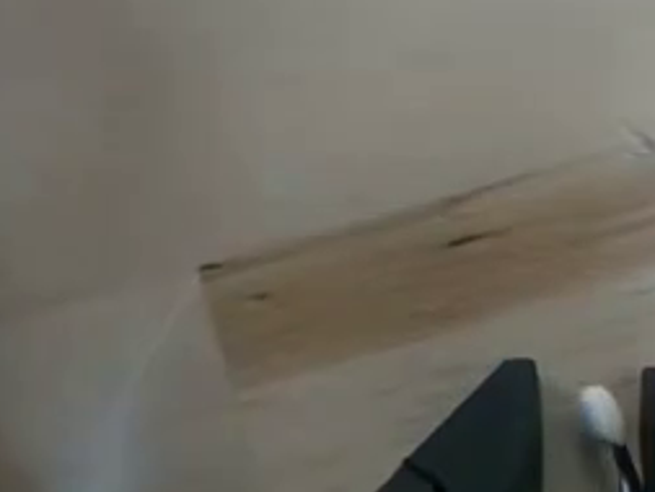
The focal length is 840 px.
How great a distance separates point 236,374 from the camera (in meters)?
0.113

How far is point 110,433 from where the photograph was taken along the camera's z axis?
0.117 metres

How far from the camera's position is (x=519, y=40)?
10.4 cm

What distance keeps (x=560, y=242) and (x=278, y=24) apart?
45mm

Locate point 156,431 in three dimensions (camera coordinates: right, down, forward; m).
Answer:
(-0.021, 0.024, 0.115)

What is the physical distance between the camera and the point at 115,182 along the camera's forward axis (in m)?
0.116

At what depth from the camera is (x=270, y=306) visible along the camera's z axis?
11.2 centimetres

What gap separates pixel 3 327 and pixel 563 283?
72 millimetres

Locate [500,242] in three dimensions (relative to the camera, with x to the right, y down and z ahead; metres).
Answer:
(0.022, -0.001, 0.105)

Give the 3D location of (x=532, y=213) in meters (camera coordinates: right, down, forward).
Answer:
(0.026, -0.004, 0.104)

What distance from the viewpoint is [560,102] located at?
103 millimetres

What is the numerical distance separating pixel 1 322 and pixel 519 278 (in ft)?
0.219

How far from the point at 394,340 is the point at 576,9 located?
4.8 cm

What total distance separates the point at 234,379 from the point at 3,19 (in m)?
0.054

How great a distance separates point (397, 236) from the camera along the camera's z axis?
0.108 meters

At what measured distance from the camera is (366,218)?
0.357ft

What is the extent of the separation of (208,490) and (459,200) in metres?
0.050

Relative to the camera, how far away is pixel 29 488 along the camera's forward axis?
0.119 meters
